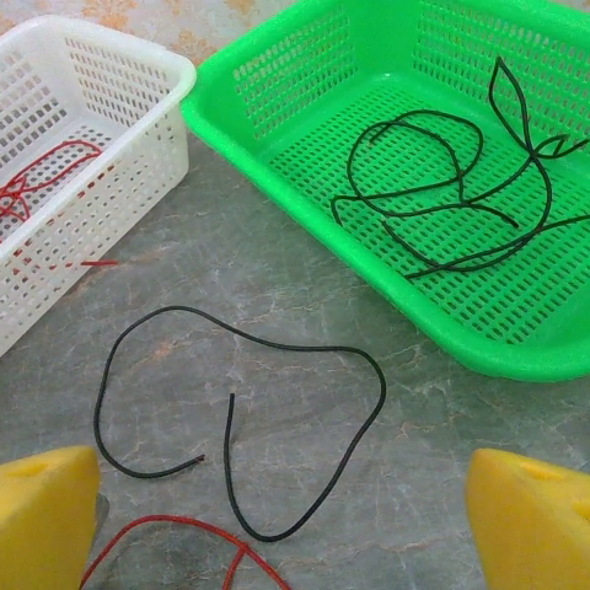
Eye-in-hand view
> distance from camera to the green basket located at (284, 101) (millimetres)? No need to be exact.
Roughly 463 mm from the viewpoint.
> wrist view, how much up or down to line the jaws with the green basket located at (284, 101) (millimetres)? No need to be exact.
Around 35 mm up, I think.
